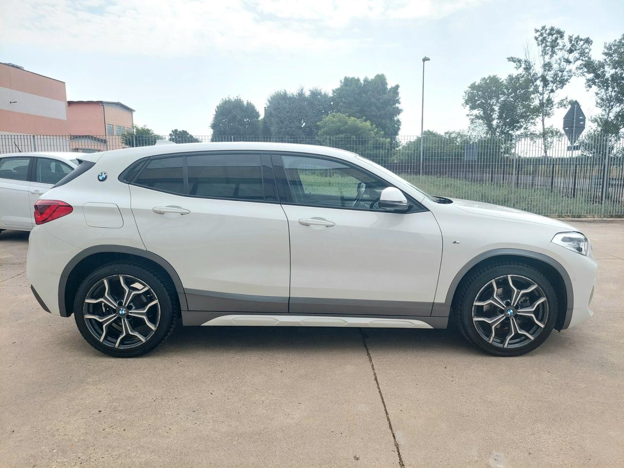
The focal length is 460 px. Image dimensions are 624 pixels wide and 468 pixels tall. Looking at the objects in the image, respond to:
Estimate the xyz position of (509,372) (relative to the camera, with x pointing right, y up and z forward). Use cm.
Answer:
(145, -102, 335)

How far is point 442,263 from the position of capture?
3.46 meters

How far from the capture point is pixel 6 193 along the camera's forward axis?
26.9 ft

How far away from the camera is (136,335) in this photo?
11.5 feet

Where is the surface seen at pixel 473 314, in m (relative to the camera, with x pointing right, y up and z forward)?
(1.24, -0.62, 3.52)

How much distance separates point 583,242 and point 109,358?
12.6ft

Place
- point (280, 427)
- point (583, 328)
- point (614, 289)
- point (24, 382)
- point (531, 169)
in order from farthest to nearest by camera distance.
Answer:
point (531, 169), point (614, 289), point (583, 328), point (24, 382), point (280, 427)

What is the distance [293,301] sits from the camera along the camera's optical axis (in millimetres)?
3486

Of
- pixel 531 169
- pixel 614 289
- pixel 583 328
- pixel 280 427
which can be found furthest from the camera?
pixel 531 169

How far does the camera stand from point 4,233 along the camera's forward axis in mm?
10016

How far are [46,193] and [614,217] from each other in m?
14.6

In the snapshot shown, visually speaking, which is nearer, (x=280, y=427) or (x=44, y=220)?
(x=280, y=427)

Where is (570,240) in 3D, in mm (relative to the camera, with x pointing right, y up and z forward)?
(2020, -52, 3564)

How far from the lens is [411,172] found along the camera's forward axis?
13.1 metres

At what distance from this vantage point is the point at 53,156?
26.3 ft

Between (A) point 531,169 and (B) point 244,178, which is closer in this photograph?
(B) point 244,178

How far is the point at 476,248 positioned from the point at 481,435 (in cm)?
138

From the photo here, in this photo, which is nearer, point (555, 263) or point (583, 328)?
point (555, 263)

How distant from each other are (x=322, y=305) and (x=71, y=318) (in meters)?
2.74

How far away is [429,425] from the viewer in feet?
8.72

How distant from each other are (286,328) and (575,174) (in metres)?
11.9

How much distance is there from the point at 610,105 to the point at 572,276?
29497mm

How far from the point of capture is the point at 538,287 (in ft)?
11.5
